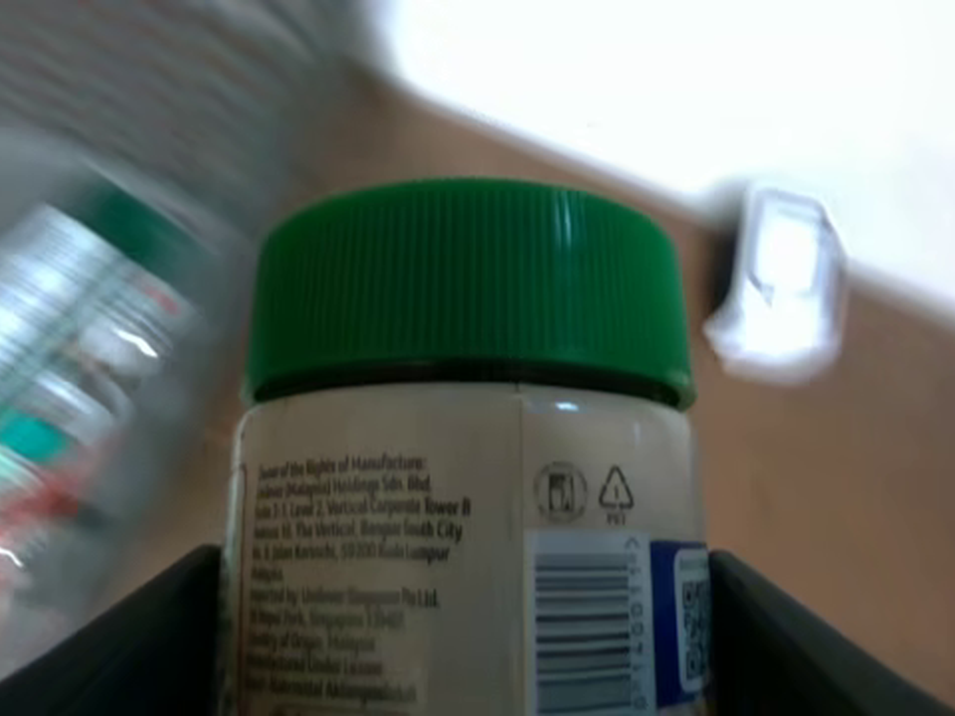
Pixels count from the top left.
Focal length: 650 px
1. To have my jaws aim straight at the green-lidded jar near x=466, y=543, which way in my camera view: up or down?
Up
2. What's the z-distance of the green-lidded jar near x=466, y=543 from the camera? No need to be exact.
Approx. 7 cm
